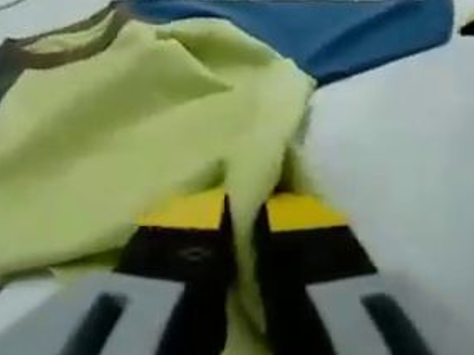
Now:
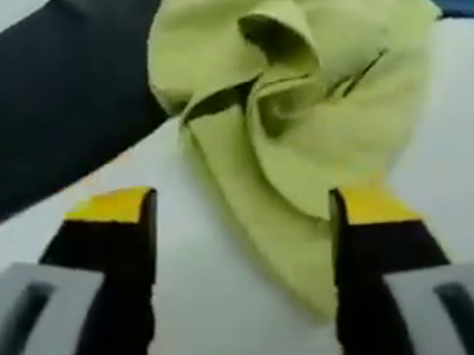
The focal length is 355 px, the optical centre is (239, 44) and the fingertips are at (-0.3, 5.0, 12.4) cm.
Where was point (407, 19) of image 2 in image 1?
[268, 110]
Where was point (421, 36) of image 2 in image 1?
[288, 128]
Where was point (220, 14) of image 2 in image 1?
[39, 156]
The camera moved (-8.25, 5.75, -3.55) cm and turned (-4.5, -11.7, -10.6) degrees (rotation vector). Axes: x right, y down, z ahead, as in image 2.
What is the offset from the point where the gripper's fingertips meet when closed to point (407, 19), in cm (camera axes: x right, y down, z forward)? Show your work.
Same point in image 1: (268, 110)
Lens distortion: too large to triangulate
Estimated depth ≈ 28.5 cm
Right of the camera ≈ 14.7 cm
Down from the camera ≈ -2.2 cm
From the fingertips = (right, down, depth) - fingertips = (14.7, -2.2, 28.5) - (-0.3, 5.0, 12.4) = (15.0, -7.2, 16.1) cm
Between the fingers? no
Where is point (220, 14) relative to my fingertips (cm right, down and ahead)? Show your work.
Same point in image 1: (39, 156)
Lens distortion: too large to triangulate
Estimated depth ≈ 25.4 cm
Right of the camera = (x - centre x) × depth / focal length = (220 - 239) × 25.4 / 355 = -1.4 cm
Down from the camera = (y - centre y) × depth / focal length = (14 - 44) × 25.4 / 355 = -2.1 cm
From the fingertips = (right, down, depth) - fingertips = (-1.4, -2.1, 25.4) - (-0.3, 5.0, 12.4) = (-1.1, -7.1, 13.0) cm
Between the fingers? no
